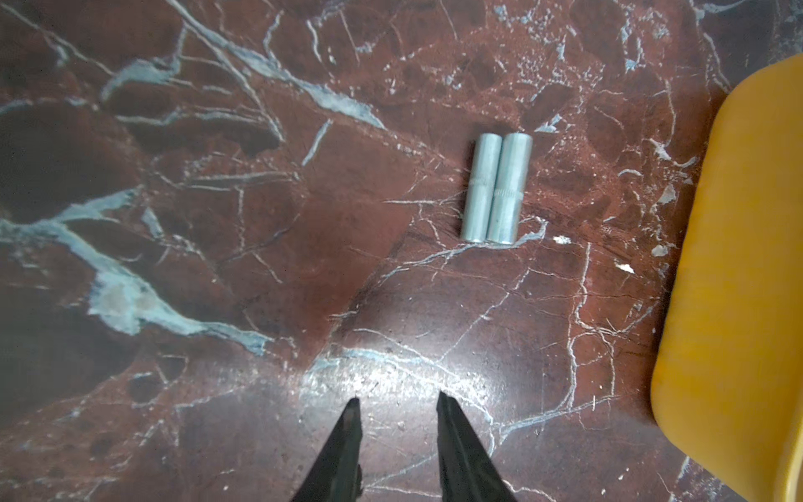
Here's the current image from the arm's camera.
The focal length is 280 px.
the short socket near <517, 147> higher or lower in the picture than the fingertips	higher
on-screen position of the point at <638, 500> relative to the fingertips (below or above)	below
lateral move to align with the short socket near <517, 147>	right: 5.3 cm
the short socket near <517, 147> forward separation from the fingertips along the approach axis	7.2 cm
